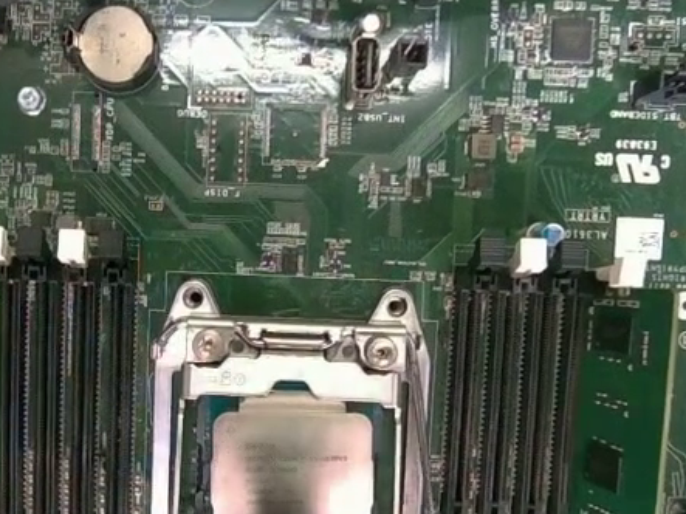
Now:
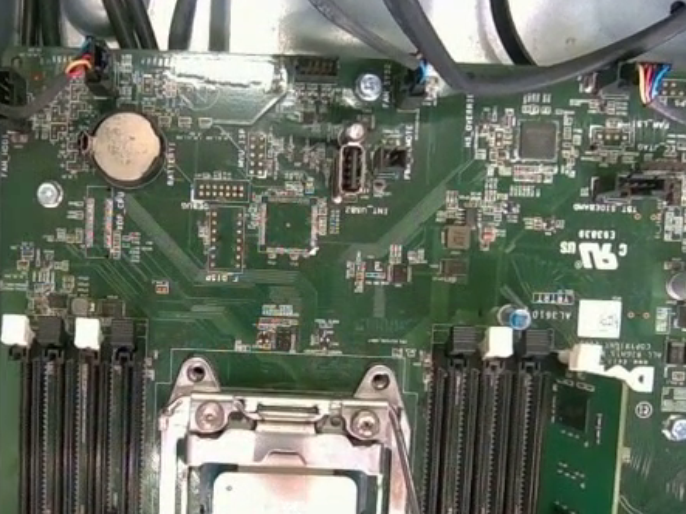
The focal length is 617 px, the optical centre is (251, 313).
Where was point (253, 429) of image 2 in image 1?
[256, 358]
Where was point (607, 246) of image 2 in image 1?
[648, 158]
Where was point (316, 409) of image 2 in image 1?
[327, 336]
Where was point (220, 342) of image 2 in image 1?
[220, 264]
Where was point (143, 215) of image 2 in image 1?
[135, 124]
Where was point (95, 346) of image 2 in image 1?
[80, 261]
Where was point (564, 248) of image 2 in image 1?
[600, 160]
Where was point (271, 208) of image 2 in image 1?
[276, 115]
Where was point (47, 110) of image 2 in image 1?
[28, 7]
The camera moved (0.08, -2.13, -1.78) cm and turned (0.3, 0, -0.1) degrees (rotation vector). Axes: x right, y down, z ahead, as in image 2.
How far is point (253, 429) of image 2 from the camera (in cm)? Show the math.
Same point in image 1: (256, 358)
Lens distortion: small
Corrected for the turn = (256, 358) rotated by (-0.3, 0, 0.1) degrees = (256, 361)
Disparity in y = 361 - 429 = -68 px
Pixels from centre = 361 - 313 = 48 px
Depth = (focal length * move down - pixels from centre * move ahead) / disparity = (617 * (-2.13) - 48 * (-1.78)) / (-68) = (-1314.21 - (-85.44)) / (-68) = -1228.77 / (-68) = 18.1 cm
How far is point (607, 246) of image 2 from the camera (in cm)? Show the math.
Same point in image 1: (648, 158)
Lens distortion: small
Corrected for the turn = (648, 158) rotated by (-0.3, 0, 0.1) degrees = (648, 162)
Disparity in y = 162 - 246 = -84 px
Pixels from centre = 162 - 313 = -151 px
Depth = (focal length * move down - pixels from centre * move ahead) / disparity = (617 * (-2.13) - (-151) * (-1.78)) / (-84) = (-1314.21 - 268.78) / (-84) = -1582.99 / (-84) = 18.8 cm
